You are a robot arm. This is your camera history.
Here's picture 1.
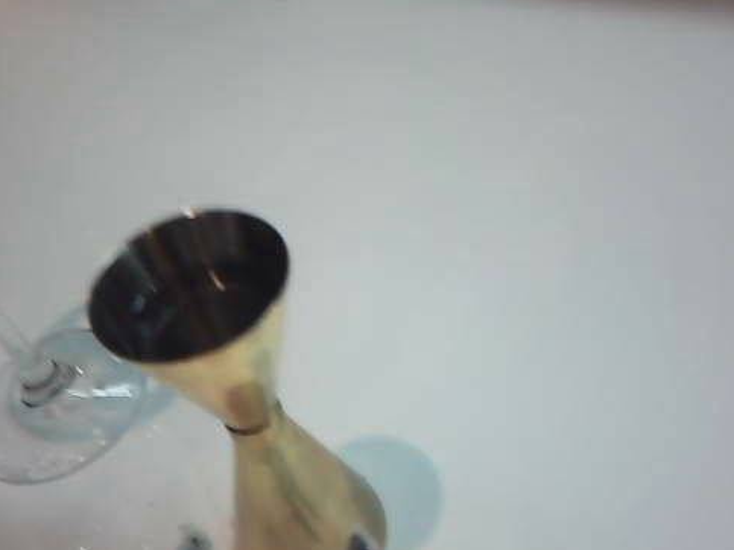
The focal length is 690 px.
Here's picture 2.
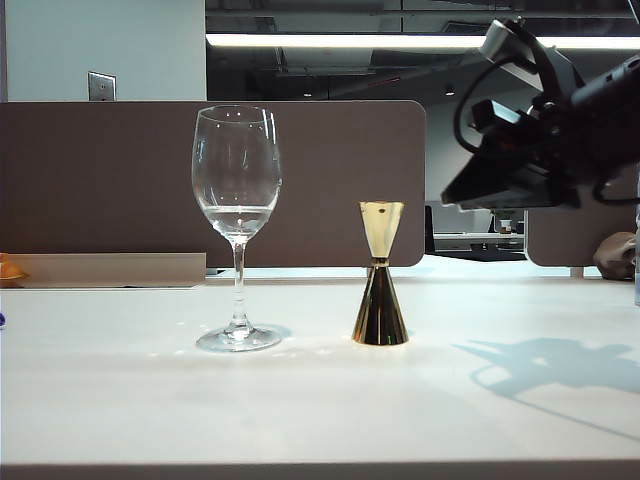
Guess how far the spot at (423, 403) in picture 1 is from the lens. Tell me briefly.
I'd say 26.0 cm.
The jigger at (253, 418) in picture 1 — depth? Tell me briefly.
The depth is 16.5 cm.
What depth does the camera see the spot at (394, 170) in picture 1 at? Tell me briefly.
Depth: 36.1 cm.
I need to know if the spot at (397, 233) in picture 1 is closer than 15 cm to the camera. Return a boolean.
False
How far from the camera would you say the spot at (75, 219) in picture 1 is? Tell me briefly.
That's 37.4 cm.
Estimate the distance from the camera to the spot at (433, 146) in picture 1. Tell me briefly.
Approximately 37.0 cm.
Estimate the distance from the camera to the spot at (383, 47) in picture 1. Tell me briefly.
About 45.2 cm.
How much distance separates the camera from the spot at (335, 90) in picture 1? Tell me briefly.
42.6 cm, roughly.
